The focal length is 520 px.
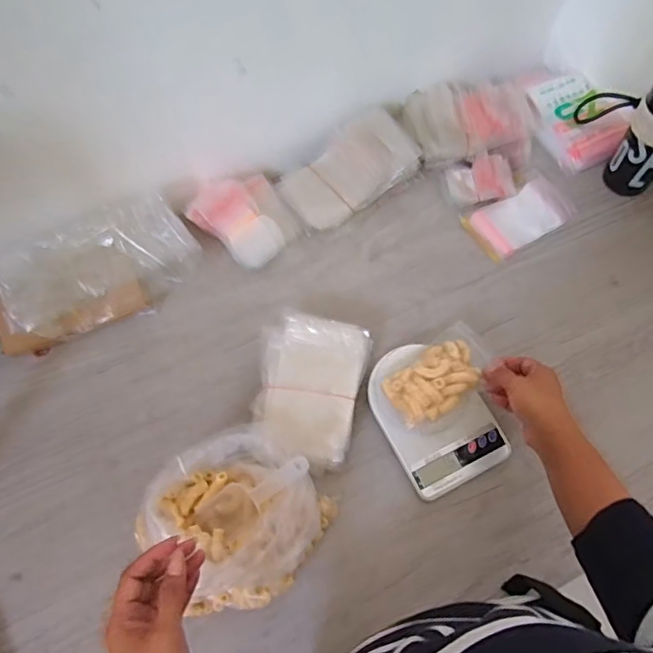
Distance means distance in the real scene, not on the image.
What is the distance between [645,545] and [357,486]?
0.303m

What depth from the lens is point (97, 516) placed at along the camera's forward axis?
0.648 m

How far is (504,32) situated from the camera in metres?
0.862

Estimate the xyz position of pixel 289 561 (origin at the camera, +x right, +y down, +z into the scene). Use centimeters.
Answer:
(-3.8, 24.6, 54.9)

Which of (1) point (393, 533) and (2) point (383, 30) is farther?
(2) point (383, 30)

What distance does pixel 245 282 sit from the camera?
766mm

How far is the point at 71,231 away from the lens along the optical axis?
699 millimetres

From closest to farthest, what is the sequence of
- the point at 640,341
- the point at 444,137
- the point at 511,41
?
1. the point at 640,341
2. the point at 444,137
3. the point at 511,41

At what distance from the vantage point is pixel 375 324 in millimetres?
731

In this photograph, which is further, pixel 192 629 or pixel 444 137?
pixel 444 137

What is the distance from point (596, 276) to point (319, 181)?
426 mm

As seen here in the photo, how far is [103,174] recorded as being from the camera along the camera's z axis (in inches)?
27.95

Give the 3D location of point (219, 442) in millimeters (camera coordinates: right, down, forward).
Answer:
(-122, 132, 599)

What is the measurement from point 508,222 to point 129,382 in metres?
0.592

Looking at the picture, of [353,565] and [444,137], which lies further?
[444,137]

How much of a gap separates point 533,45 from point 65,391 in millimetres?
901

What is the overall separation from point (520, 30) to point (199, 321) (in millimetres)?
693

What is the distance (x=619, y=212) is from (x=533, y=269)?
163 millimetres

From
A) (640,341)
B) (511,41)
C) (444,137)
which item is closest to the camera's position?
(640,341)

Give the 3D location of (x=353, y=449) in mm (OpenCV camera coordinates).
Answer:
(35, 156, 663)

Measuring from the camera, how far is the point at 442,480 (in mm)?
638

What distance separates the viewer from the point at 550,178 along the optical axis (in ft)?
2.661

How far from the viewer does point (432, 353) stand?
64.4cm
